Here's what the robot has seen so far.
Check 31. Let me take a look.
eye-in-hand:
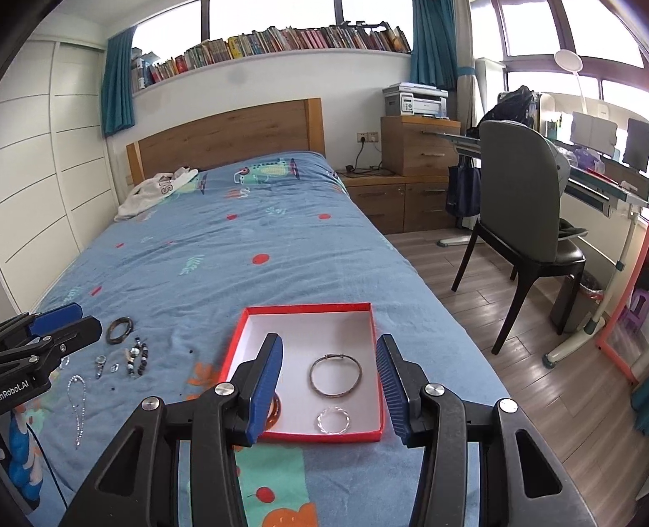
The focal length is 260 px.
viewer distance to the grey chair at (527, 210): 0.636 m
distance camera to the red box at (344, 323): 0.398 m
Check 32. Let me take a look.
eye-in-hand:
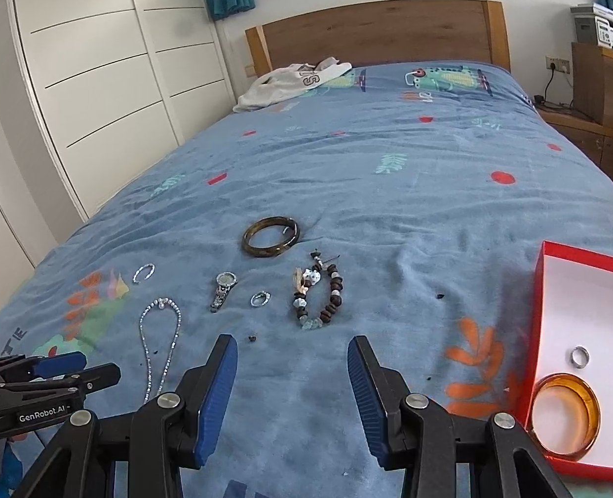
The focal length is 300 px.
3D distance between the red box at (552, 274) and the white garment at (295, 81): 1.417 m
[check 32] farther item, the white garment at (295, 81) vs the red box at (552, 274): the white garment
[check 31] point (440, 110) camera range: 1.496 m
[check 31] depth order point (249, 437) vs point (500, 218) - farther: point (500, 218)
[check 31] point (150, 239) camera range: 0.849 m
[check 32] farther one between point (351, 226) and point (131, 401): point (351, 226)
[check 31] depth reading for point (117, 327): 0.422 m
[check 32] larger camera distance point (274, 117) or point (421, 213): point (274, 117)
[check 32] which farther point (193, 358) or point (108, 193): point (108, 193)
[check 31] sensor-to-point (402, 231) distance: 1.825 m
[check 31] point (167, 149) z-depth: 1.560 m
